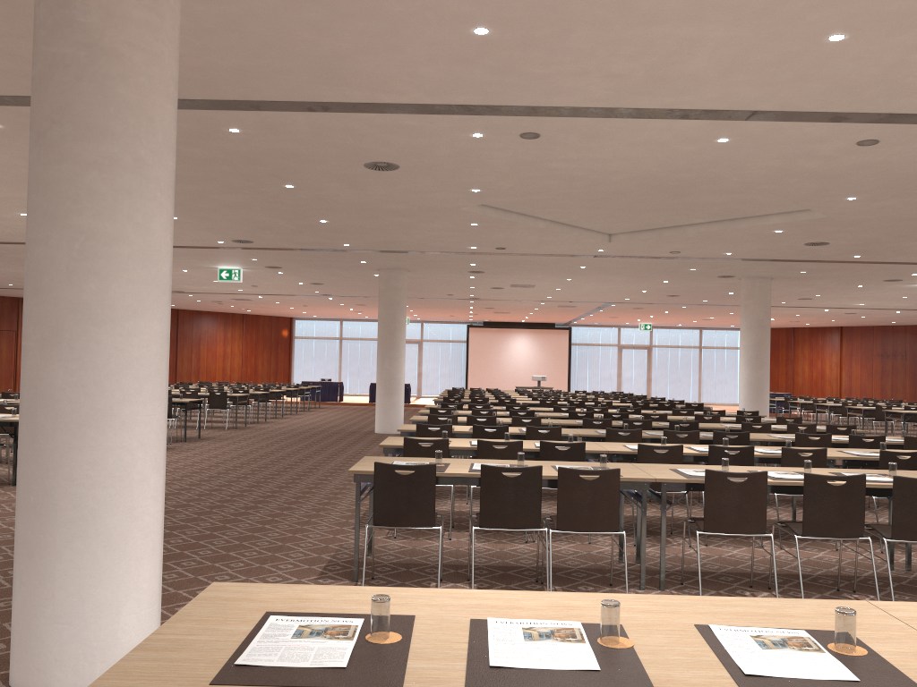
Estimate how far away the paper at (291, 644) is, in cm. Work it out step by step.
Edge pixels: (235, 662), (363, 618)
Physical span ~ 37.6 cm
Span in the image = sqrt((363 - 235)**2 + (662 - 618)**2) = 135 px
Focal length ~ 790 px
Distance = focal length * physical span / span in the image = 790 * 37.6 / 135 = 220.0 cm
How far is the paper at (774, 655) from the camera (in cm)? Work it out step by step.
Edge pixels: (708, 626), (859, 680)
Physical span ~ 44.5 cm
Span in the image = sqrt((859 - 708)**2 + (680 - 626)**2) = 160 px
Distance = focal length * physical span / span in the image = 790 * 44.5 / 160 = 219.7 cm
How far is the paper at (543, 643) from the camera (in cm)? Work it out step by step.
Edge pixels: (487, 642), (591, 647)
Physical span ~ 29.2 cm
Span in the image = sqrt((591 - 487)**2 + (647 - 642)**2) = 104 px
Distance = focal length * physical span / span in the image = 790 * 29.2 / 104 = 221.8 cm
